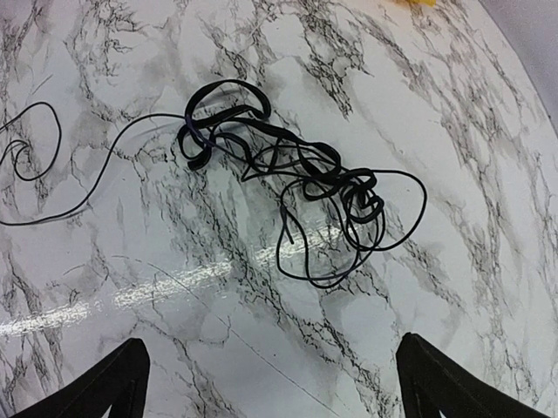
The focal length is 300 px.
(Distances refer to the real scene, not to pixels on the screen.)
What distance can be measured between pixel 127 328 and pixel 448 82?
37.2cm

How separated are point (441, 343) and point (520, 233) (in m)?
0.147

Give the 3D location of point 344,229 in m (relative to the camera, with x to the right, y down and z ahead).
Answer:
(0.055, 0.017, 0.221)

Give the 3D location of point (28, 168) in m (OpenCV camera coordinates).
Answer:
(-0.216, -0.034, 0.205)

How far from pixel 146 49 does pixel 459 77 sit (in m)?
0.323

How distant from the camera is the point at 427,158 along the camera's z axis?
9.44 inches

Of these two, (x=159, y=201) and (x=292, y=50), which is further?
(x=292, y=50)

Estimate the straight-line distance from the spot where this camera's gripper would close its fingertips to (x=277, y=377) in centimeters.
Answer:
12.6

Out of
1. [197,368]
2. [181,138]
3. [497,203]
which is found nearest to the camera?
[197,368]

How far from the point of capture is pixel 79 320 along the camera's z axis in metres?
0.189

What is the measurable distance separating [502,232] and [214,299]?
0.894 feet

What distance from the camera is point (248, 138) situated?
227mm

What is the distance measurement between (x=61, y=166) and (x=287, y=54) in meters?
0.219

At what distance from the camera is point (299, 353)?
201mm

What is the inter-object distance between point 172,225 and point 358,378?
18.4 centimetres

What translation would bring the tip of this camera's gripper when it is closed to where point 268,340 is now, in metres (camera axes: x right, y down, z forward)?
(-0.003, 0.044, 0.108)

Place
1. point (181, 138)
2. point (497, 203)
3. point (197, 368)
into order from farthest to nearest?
point (497, 203) → point (181, 138) → point (197, 368)

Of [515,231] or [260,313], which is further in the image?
[515,231]

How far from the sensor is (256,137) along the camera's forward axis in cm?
22.8

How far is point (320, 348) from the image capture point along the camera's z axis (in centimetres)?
20.3

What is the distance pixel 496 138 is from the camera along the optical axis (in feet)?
0.837

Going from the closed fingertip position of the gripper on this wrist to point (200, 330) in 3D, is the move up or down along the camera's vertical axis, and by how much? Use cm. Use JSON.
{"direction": "down", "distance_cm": 3.6}

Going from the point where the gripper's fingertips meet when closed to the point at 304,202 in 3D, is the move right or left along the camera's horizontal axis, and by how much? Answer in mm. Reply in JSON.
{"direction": "right", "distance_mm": 23}

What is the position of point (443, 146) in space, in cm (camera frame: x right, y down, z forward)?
(15.9, -5.6, 24.4)

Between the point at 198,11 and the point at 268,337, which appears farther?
the point at 198,11

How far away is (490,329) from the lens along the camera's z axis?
0.712ft

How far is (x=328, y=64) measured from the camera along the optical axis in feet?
0.810
